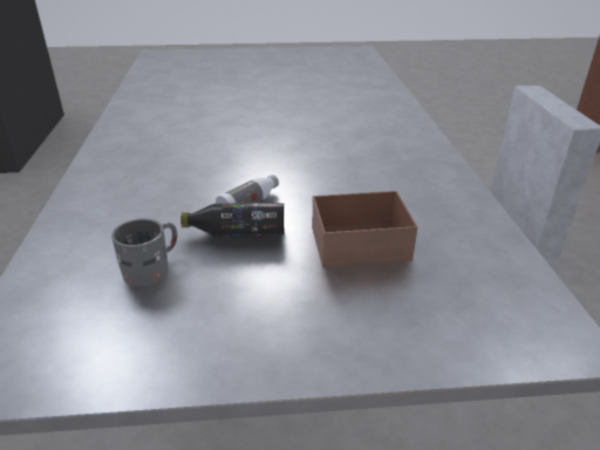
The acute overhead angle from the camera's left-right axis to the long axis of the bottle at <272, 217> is 2 deg.
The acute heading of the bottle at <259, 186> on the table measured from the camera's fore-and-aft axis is 41 deg.
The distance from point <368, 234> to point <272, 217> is 7 inches.
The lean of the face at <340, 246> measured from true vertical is 0 deg.
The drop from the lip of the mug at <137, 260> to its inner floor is 3 inches.
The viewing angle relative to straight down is 57 deg.
